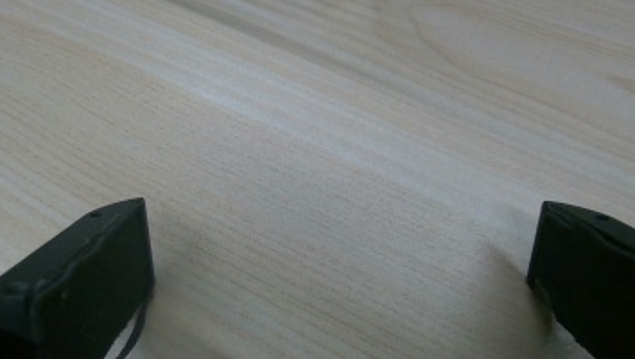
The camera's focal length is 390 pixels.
> Does the camera see the surface at (318,200) at a greater distance than the surface at (352,0)?
No
> Does the camera see the surface at (460,42) at a greater distance than the surface at (553,336)?
Yes
> Does the camera see the surface at (153,237) at a greater distance than the surface at (551,2)?
No
> In this picture, how far from the camera is the surface at (278,42)?
5.3 in.
> Between the surface at (352,0) and the surface at (553,336), how far is it?
Roughly 4.9 in in a straight line.
> Measure how far the surface at (153,237) and the surface at (318,200) are from each other.
About 1.8 in apart.
